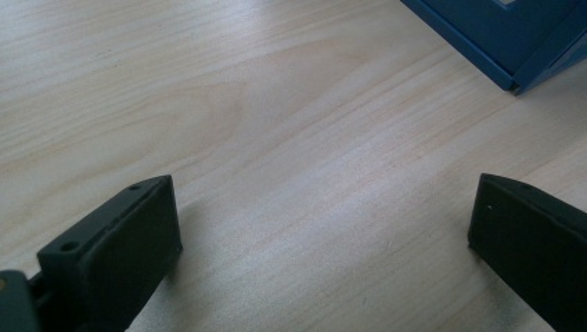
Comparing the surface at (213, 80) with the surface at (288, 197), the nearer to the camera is the surface at (288, 197).
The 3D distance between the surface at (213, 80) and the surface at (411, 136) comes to 84 mm.
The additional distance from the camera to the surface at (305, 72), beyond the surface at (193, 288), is 39 mm.
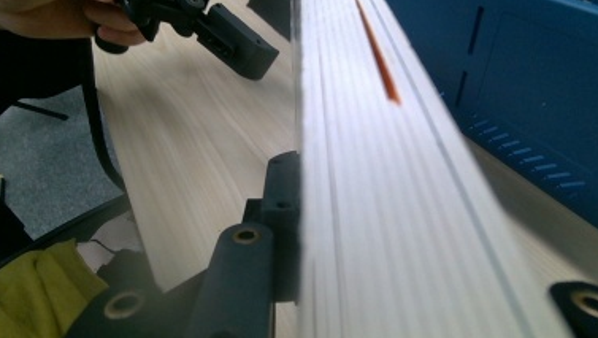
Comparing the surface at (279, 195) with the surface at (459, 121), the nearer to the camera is the surface at (279, 195).
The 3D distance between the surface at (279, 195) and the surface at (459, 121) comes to 151 mm.
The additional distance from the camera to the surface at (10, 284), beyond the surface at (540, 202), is 78 mm.
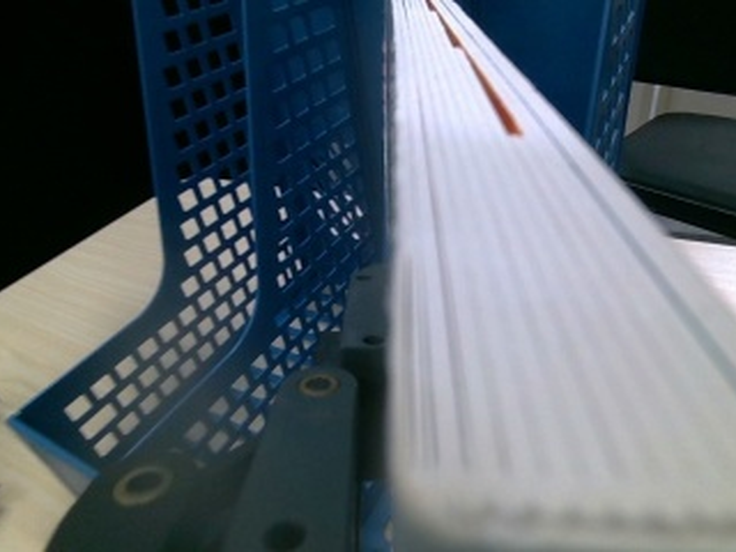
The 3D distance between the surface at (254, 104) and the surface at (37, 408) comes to 204 mm.
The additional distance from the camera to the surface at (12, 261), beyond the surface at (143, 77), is 782 mm.
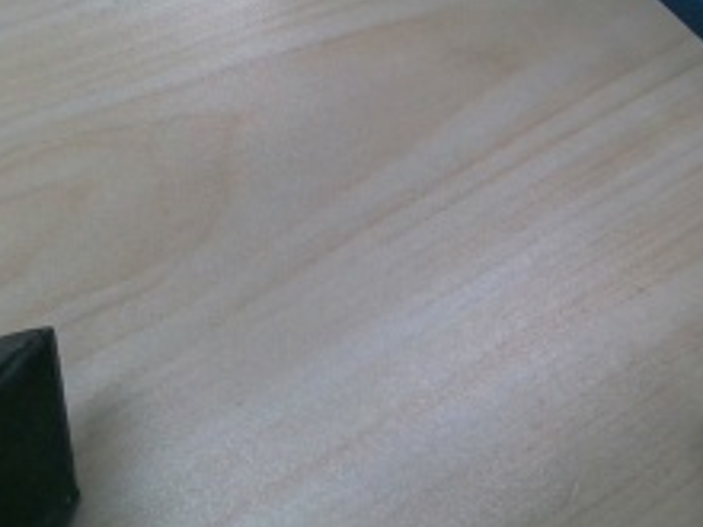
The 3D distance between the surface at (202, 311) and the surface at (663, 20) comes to 108 mm.
